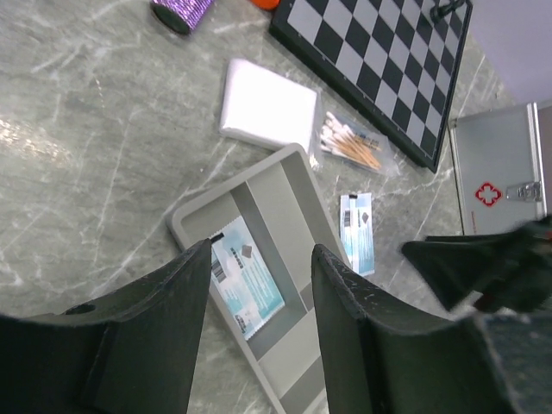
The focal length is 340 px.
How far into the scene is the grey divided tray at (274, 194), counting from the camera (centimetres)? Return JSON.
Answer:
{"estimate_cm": 33.9}
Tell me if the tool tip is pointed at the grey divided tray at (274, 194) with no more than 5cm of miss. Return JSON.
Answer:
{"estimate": false}
